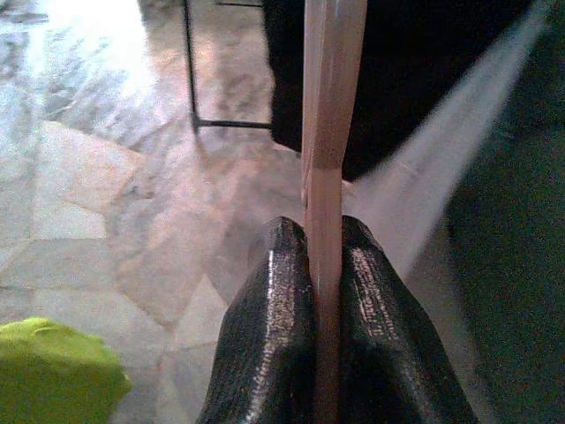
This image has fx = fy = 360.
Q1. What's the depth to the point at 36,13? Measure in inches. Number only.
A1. 46.7

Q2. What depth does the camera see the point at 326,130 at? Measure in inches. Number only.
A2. 2.7

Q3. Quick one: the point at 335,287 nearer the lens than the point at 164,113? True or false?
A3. True

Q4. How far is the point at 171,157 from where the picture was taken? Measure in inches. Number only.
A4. 36.5

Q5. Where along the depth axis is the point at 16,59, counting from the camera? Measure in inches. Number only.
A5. 41.9

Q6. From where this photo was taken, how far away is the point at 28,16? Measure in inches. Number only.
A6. 46.2

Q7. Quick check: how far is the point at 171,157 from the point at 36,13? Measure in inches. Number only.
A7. 30.9

